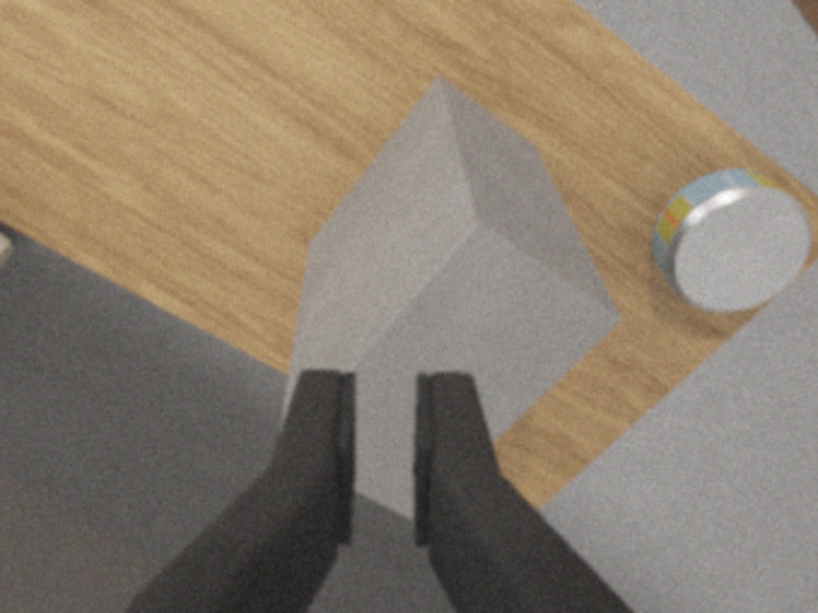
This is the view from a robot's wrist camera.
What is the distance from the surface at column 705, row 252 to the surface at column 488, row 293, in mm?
226 mm.
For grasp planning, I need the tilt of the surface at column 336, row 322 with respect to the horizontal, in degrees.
90°.
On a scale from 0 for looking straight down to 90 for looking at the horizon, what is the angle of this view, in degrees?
33°.
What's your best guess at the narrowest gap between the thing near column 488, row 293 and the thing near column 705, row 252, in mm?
91 mm.
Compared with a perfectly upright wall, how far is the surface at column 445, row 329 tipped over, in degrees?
90°.
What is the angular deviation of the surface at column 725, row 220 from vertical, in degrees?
90°.
